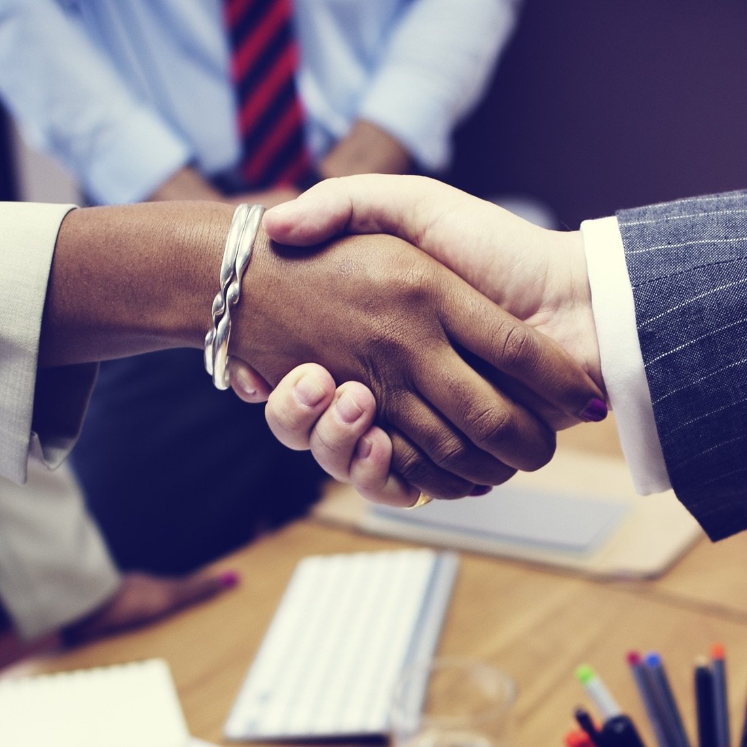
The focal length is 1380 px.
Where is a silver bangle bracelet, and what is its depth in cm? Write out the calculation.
Pixel: (230, 288)
Edge pixels: (215, 386), (246, 204)
Size in the image = √((246 - 215)² + (386 - 204)²) = 185 px
Physical size ≈ 6.7 cm
Distance = focal length · physical size / size in the image = 1380 · 6.7 / 185 = 50.0 cm
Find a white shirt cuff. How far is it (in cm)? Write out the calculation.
Pixel: (624, 356)
Edge pixels: (597, 221), (650, 492)
Size in the image = √((650 - 597)² + (492 - 221)²) = 276 px
Physical size ≈ 10.0 cm
Distance = focal length · physical size / size in the image = 1380 · 10.0 / 276 = 50.0 cm
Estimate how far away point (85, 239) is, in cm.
49.3
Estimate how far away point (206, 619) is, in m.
0.615
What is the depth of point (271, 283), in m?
0.505
